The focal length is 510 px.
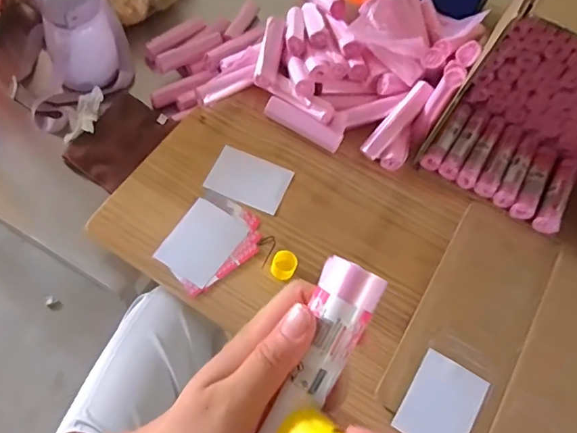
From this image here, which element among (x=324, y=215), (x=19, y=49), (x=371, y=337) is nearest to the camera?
(x=371, y=337)

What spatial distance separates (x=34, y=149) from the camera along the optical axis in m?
0.781

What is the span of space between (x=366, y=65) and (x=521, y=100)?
218 millimetres

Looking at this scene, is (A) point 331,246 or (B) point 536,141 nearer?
(A) point 331,246

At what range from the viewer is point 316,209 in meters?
0.726

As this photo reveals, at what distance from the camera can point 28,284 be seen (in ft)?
3.673

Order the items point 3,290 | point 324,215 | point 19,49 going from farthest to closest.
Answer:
1. point 3,290
2. point 19,49
3. point 324,215

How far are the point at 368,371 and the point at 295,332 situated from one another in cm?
41.7

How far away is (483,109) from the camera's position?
2.701ft

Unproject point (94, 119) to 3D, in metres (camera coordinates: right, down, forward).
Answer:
(-0.305, -0.150, 0.786)

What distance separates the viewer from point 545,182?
2.530 feet

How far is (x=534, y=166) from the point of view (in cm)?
78.3

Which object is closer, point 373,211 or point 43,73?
point 373,211

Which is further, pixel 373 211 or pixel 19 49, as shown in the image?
pixel 19 49

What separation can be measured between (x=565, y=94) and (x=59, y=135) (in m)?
0.722

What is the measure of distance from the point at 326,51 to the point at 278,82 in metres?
0.087

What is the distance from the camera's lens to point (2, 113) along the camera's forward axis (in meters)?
0.823

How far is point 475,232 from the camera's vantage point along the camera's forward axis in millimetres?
738

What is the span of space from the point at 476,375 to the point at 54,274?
927mm

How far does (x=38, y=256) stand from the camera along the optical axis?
1.129 meters

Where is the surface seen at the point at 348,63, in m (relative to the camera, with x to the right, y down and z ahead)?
(0.082, -0.220, 0.789)

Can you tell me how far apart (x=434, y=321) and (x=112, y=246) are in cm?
42.4

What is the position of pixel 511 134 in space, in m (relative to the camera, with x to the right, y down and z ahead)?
(0.317, -0.115, 0.807)
